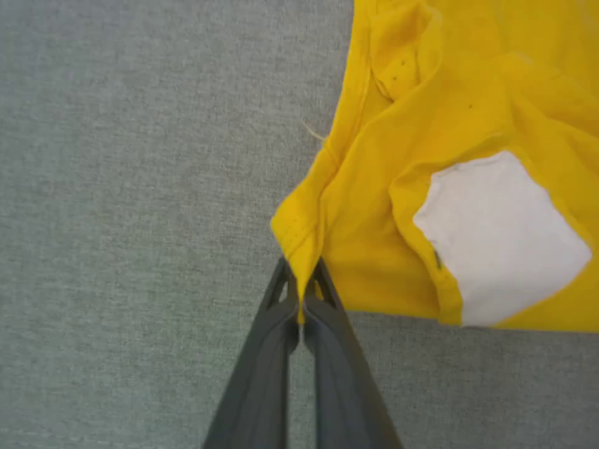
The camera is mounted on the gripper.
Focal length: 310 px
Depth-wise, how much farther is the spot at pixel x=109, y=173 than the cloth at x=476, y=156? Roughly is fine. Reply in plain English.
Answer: The depth offset of the spot at pixel x=109, y=173 relative to the cloth at x=476, y=156 is 20 mm.
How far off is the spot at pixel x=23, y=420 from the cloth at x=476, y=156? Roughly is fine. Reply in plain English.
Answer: Going straight from the cloth at x=476, y=156 to the spot at pixel x=23, y=420 covers 207 mm.
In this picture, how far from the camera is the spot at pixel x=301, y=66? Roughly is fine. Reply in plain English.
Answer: The spot at pixel x=301, y=66 has a depth from the camera of 147 mm.
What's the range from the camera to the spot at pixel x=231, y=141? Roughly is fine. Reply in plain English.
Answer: The spot at pixel x=231, y=141 has a depth from the camera of 138 mm.
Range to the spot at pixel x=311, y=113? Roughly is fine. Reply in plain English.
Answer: Measured from the camera, the spot at pixel x=311, y=113 is 141 mm away.
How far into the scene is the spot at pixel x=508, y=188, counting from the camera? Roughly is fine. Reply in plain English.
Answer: The range from the camera to the spot at pixel x=508, y=188 is 113 mm.
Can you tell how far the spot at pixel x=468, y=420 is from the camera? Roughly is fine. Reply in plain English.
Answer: The spot at pixel x=468, y=420 sits 125 mm from the camera.
